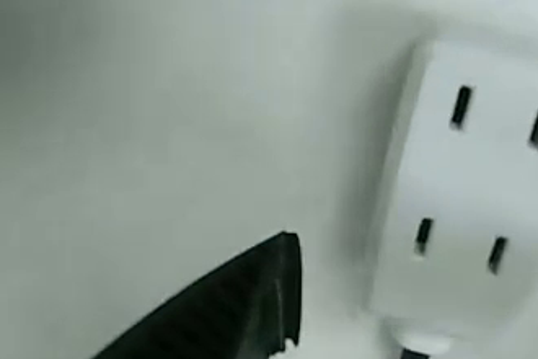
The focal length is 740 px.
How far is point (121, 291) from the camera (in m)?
0.18
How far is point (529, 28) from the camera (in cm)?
14.3
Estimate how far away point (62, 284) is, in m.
0.18
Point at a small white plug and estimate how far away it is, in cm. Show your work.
Position in the image: (450, 297)
Opposite edges: (435, 352), (511, 48)
Apparent size = sqrt((511 - 435)**2 + (352 - 48)**2) = 313 px
Actual size ~ 6.6 cm
Depth = focal length * actual size / apparent size = 740 * 6.6 / 313 = 15.6 cm
